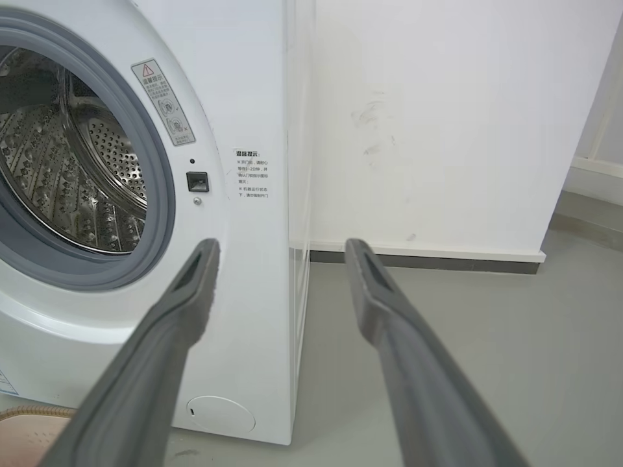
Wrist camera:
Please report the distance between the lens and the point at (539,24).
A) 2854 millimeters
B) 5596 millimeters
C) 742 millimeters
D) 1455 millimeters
C
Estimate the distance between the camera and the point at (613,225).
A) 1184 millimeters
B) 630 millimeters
A
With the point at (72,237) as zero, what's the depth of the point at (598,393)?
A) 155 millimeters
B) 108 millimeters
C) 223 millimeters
A
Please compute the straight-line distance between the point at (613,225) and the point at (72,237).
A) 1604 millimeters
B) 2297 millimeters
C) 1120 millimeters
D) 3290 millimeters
A
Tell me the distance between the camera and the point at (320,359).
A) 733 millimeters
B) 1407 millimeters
A
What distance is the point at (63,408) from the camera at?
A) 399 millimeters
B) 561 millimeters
B
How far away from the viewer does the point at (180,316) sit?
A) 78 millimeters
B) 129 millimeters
A
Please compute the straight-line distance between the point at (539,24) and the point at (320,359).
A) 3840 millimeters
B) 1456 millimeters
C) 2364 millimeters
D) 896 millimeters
D
